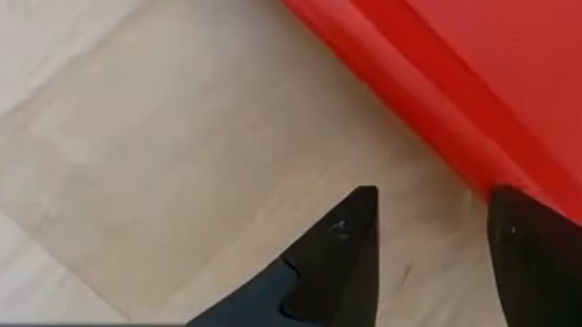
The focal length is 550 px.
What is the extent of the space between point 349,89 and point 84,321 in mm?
81

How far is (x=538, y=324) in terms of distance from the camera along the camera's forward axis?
7.6 centimetres

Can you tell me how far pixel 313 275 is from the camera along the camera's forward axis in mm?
70

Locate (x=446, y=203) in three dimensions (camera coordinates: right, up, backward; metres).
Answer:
(0.040, -0.010, -0.138)

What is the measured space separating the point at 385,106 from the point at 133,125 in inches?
2.32

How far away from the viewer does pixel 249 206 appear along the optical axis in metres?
0.135

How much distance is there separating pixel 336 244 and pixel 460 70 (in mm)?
69

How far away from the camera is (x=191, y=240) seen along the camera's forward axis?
5.34 inches

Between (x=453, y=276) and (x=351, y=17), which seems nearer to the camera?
(x=351, y=17)

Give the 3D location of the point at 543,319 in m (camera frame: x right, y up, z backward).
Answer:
(0.035, -0.022, -0.074)

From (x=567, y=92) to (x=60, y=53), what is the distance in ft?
0.394

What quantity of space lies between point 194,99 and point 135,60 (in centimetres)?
1.6

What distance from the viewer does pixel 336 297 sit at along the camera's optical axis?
0.065m

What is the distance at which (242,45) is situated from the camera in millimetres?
131

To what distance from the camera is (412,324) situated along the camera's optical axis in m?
0.140

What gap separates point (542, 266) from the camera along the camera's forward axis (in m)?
0.074

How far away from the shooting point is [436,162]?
13.7 cm

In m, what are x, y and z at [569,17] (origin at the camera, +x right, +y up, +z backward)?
(0.069, 0.036, -0.127)

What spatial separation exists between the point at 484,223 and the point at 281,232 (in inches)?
2.04
